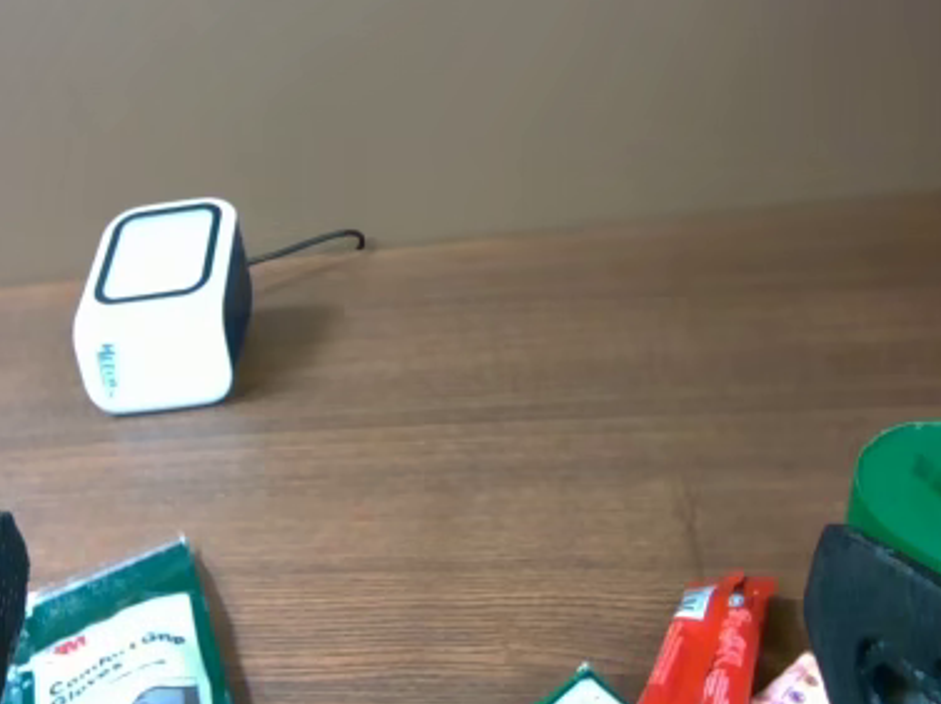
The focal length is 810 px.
the green packet at pixel <116, 652> depth estimate (inches):
11.5
range to the red packet at pixel <705, 632> (inches):
10.4
the green packet at pixel <116, 652> horizontal side vs hand:
left
wrist-cam TCP alignment to the red packet at pixel <705, 632> (inches):
right 3.7, then down 5.8
